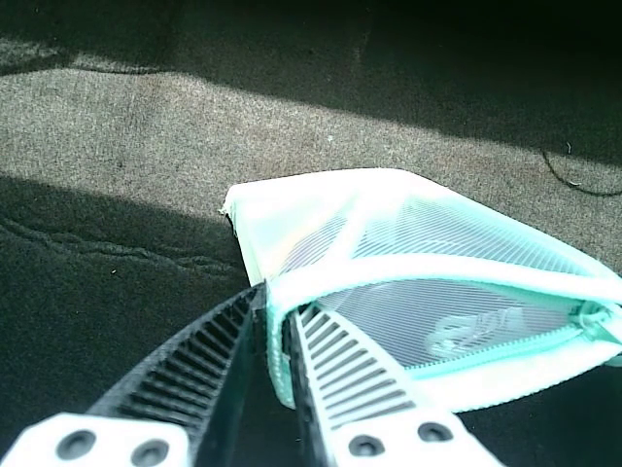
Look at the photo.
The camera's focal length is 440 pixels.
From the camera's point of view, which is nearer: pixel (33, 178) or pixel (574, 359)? pixel (574, 359)
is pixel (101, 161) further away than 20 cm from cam yes
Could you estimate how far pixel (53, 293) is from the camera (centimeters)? 24.4
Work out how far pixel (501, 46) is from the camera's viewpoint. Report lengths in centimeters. 24.0
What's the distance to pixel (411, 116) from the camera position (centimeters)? 24.2
